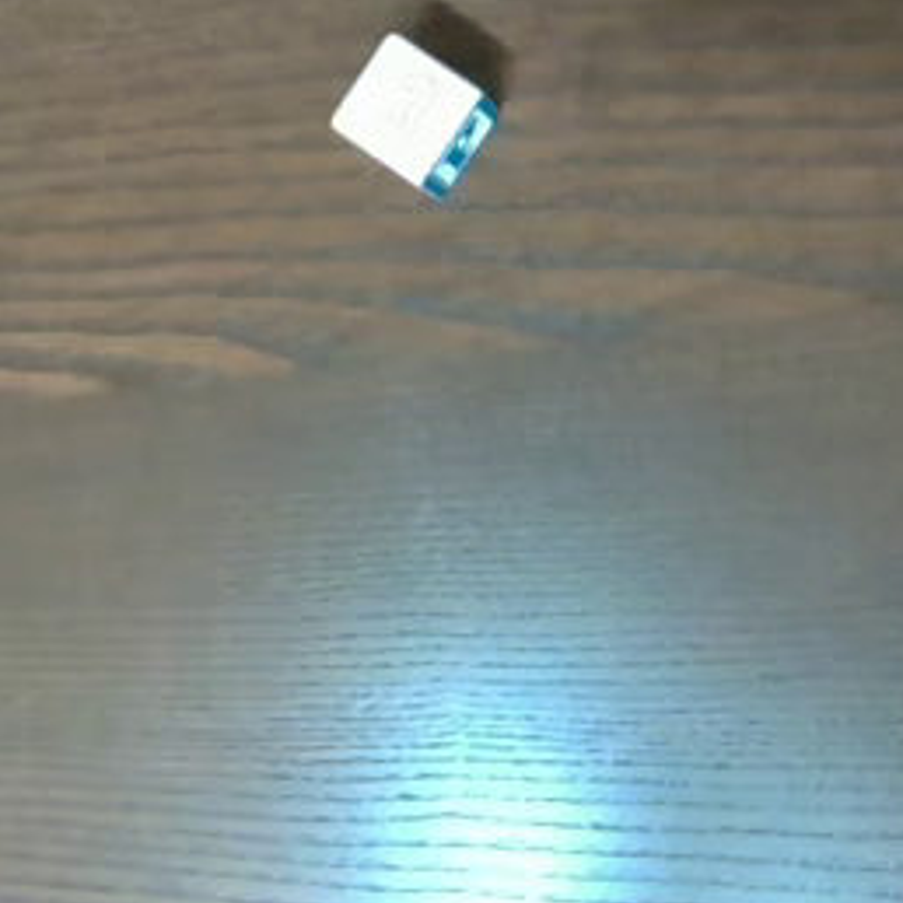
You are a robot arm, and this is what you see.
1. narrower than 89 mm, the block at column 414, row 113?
yes
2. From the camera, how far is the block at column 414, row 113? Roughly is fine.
Seen from the camera, the block at column 414, row 113 lies at a depth of 30 cm.
